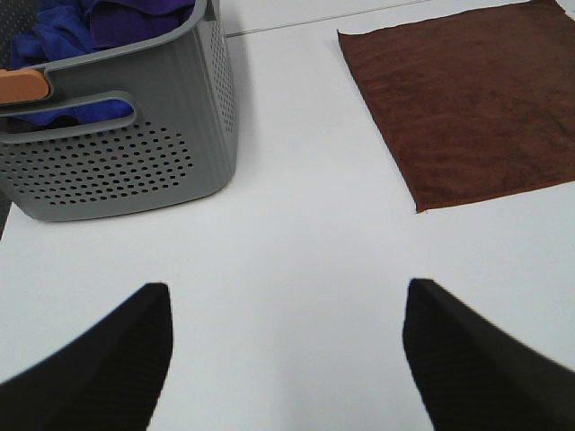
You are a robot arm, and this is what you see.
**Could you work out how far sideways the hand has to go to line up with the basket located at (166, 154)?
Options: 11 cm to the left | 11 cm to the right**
11 cm to the left

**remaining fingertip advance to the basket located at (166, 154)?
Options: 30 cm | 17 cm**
30 cm

